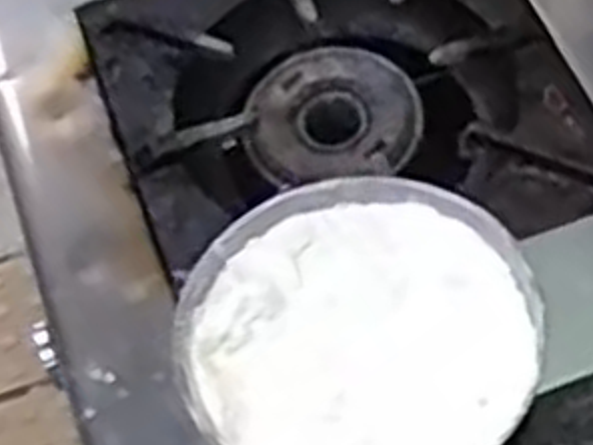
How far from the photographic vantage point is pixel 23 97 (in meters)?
0.950

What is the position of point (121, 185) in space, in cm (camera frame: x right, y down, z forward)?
(-11.1, -2.4, 88.6)

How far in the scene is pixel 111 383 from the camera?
2.690ft

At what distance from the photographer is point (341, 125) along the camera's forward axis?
95.1 centimetres

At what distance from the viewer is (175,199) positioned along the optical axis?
886mm

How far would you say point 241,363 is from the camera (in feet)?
2.599

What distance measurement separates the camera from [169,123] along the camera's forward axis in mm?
906

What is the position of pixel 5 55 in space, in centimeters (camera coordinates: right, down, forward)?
(-19.8, -11.5, 95.6)

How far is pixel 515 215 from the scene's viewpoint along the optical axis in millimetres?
876

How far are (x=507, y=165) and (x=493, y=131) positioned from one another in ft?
0.080

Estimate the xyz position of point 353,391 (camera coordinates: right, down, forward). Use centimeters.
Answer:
(3.3, 9.6, 78.2)

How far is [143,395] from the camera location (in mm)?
821

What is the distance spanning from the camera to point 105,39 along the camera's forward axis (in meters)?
0.966
